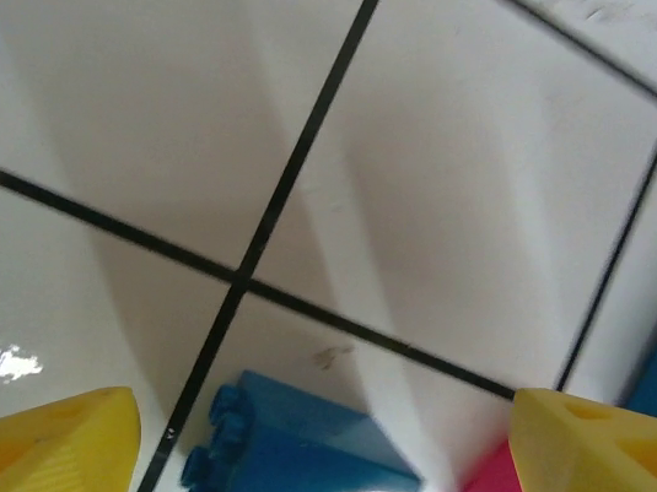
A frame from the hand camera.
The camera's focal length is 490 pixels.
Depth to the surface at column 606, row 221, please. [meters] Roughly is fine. 0.15 m
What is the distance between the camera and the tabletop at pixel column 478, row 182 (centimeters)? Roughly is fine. 13 cm
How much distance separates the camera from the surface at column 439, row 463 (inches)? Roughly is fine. 5 in
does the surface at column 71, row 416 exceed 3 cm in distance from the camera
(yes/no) yes
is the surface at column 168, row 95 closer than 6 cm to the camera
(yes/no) no
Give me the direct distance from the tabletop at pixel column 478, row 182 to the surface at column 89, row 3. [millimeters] 106 mm
